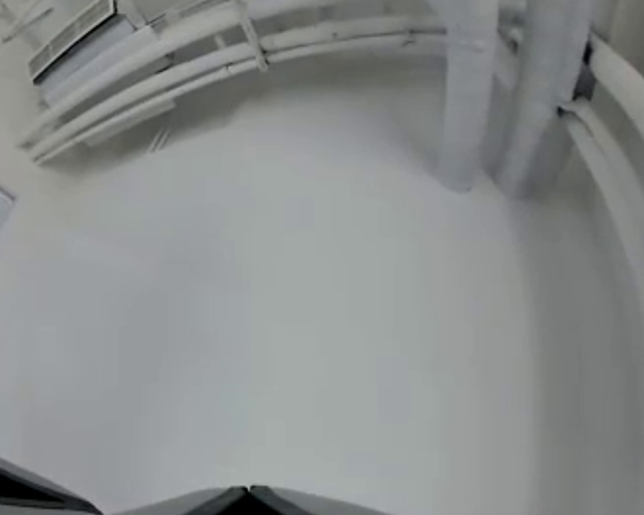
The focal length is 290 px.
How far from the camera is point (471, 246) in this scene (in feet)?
3.10

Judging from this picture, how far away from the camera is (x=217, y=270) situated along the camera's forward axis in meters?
1.07

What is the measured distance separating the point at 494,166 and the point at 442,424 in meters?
0.90

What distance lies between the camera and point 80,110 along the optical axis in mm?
1667

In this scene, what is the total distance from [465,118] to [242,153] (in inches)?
39.24

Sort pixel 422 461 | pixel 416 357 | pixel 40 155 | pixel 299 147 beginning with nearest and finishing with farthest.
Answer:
1. pixel 422 461
2. pixel 416 357
3. pixel 299 147
4. pixel 40 155

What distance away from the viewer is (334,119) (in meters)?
1.46

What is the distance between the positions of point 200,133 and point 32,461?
6.540 ft

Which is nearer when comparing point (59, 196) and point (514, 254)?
point (514, 254)

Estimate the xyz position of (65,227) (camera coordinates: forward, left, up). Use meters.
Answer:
(1.585, 1.690, 0.324)

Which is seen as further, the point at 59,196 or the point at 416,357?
the point at 59,196

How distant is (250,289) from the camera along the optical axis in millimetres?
986

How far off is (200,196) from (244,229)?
1.246 ft

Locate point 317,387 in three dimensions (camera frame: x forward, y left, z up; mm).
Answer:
(760, 4, -351)

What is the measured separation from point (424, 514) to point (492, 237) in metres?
0.83

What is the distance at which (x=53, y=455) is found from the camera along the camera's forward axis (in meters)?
0.70

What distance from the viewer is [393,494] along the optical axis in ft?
1.88

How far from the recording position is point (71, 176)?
6.691ft

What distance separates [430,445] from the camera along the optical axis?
632mm

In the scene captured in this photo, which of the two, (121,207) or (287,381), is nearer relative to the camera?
(287,381)

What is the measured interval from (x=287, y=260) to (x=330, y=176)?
0.42m

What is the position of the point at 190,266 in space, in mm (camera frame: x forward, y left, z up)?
(1108, 517, -17)

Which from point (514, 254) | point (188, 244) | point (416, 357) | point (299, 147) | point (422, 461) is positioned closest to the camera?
point (422, 461)
